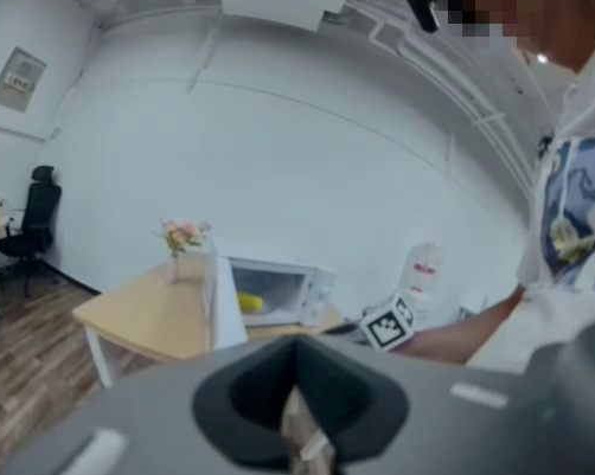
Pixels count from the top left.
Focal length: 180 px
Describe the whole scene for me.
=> A room with pale walls and a wood-look floor has a light wooden table holding a vase of flowers and a white microwave with its door open and something yellow inside. A person in a white top stands on the right with an arm reaching toward the table area, near a cube with black and white tags. A black office chair is on the left, and dark gripper parts fill the bottom of the view.
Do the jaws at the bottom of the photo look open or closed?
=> Closed or nearly closed
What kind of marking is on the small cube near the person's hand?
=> Black and white square tag patterns
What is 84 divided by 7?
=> 12
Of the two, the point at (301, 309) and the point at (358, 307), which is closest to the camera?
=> Looking at the point at (301, 309) and the point at (358, 307), what sits nearer the lens is the point at (301, 309).
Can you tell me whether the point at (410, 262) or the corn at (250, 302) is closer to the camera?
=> Looking at the point at (410, 262) and the corn at (250, 302), what sits nearer the lens is the corn at (250, 302).
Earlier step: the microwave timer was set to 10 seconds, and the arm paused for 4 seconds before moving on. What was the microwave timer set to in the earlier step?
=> 10 seconds
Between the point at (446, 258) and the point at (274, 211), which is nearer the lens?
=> Between the point at (274, 211) and the point at (446, 258), the one closer to the camera is the point at (274, 211).
